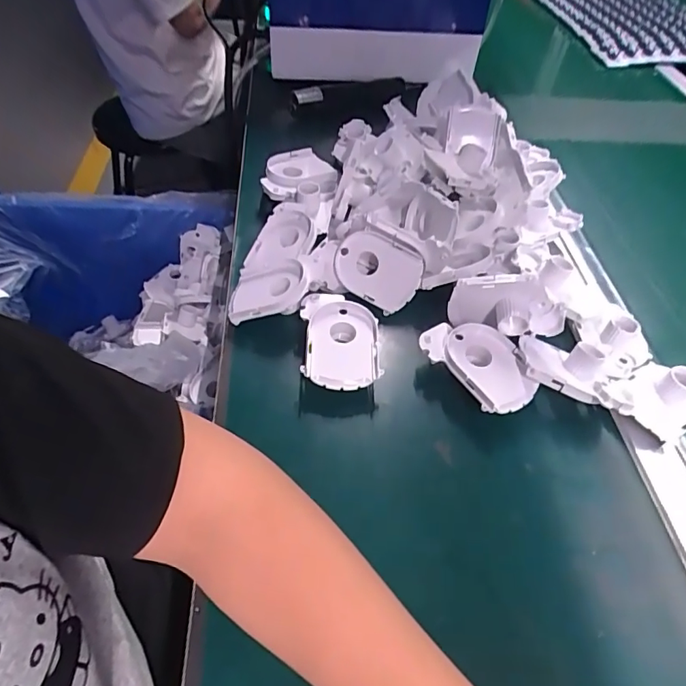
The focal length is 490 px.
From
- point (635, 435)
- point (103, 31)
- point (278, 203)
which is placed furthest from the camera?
point (103, 31)

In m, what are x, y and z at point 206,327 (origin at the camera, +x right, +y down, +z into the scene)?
(-0.210, -0.024, 0.757)

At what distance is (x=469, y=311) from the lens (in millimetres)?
452

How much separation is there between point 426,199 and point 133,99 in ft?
2.718

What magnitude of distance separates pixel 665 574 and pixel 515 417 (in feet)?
0.476

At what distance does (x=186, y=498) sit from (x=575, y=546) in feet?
0.901

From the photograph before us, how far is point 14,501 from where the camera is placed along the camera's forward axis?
8.49 inches

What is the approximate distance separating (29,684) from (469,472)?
29.6 cm

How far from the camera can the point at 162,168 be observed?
1105 mm

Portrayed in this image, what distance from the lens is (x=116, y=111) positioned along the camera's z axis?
3.589 feet

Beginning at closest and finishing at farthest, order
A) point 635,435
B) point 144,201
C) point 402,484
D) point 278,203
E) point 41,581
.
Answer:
point 41,581 → point 402,484 → point 635,435 → point 278,203 → point 144,201

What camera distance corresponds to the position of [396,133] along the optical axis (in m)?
0.557

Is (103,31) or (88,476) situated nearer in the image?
(88,476)

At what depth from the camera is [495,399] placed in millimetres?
405

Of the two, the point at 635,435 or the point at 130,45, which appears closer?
the point at 635,435

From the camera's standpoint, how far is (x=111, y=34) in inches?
35.92

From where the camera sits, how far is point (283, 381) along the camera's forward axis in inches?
17.54

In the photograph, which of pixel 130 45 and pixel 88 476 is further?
pixel 130 45

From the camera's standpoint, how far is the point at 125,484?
23.6 centimetres

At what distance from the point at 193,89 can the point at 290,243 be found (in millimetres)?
698

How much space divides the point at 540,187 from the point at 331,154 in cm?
26.6

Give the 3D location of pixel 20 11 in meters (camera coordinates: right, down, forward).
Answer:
(-0.757, -0.776, 1.153)

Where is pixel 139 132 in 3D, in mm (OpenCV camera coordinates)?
(-457, -474, 1107)
